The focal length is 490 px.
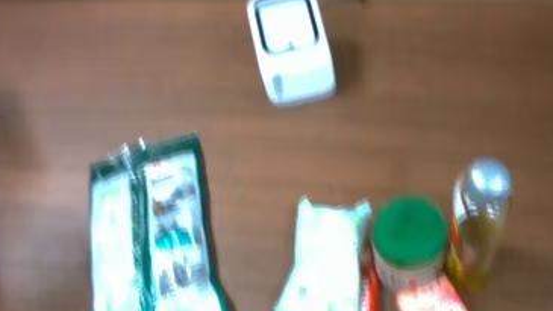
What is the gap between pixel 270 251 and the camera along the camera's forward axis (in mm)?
527

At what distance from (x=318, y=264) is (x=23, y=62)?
0.586m

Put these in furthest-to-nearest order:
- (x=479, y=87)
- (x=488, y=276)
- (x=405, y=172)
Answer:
(x=479, y=87)
(x=405, y=172)
(x=488, y=276)

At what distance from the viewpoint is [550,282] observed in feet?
1.446

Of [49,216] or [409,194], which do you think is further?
[49,216]

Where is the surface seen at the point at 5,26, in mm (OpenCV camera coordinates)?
(-434, -207, 875)

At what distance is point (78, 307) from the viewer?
537 millimetres

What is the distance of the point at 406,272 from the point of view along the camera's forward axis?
413 millimetres

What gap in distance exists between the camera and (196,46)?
75.3 cm

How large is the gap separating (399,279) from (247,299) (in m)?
0.161

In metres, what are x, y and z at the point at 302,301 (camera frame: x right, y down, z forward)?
(0.026, 0.140, 0.468)

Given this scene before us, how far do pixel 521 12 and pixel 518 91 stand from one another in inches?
6.00

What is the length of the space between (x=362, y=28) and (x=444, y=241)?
1.315 ft

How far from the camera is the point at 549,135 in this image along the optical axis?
53.9 centimetres

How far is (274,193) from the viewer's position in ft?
1.871

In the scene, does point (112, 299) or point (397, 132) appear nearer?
point (112, 299)

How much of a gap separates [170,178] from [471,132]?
0.359m

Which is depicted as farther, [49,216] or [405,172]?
[49,216]

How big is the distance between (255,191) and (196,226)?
0.079 meters

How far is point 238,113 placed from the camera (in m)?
0.657

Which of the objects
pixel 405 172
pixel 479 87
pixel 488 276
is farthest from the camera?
pixel 479 87

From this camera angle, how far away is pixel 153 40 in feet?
2.557

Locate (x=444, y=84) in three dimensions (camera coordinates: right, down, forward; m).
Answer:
(0.217, -0.092, 0.616)
